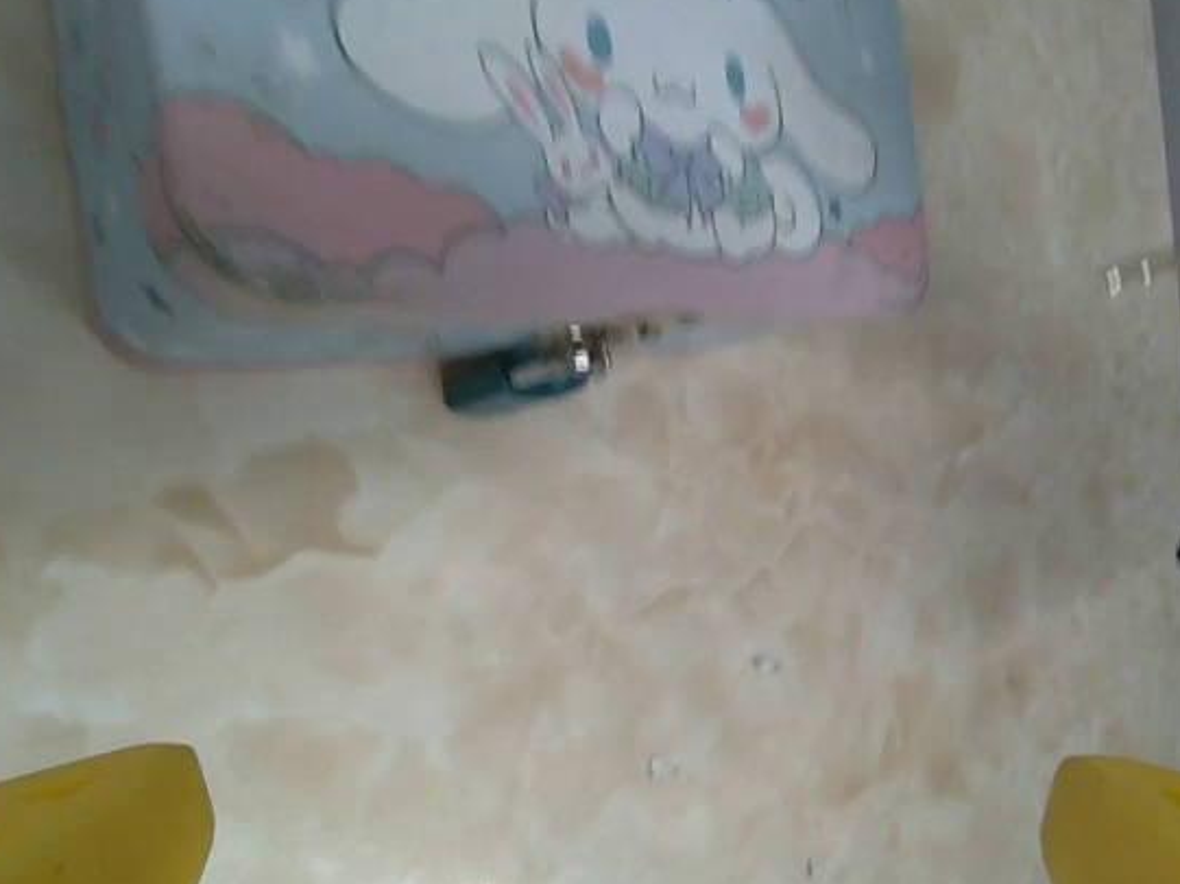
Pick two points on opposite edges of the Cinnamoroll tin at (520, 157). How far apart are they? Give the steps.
Actual size ≈ 18.0 cm
Edge pixels: (70, 157), (914, 157)
Size in pixels = 914 - 70 = 844 px
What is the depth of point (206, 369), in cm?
17.3
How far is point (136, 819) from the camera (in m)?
0.082
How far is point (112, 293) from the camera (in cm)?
14.6
